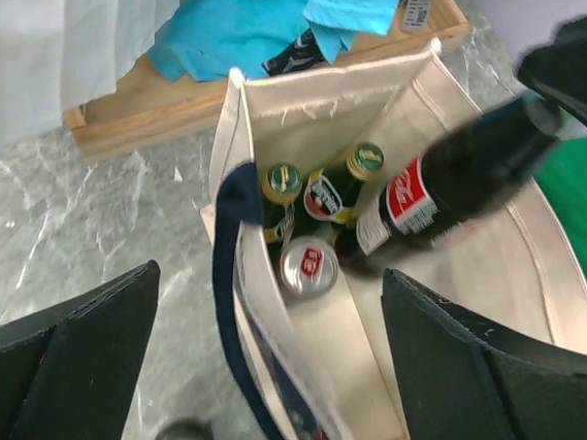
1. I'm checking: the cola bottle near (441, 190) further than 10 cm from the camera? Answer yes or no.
Yes.
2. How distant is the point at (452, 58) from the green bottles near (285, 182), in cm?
50.4 cm.
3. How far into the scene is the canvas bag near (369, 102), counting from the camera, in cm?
28.9 cm.
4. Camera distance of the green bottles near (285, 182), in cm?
29.2 cm.
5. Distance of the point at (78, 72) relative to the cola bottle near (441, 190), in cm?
25.6 cm.
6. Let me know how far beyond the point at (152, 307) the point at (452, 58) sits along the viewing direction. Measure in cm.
51.4 cm.
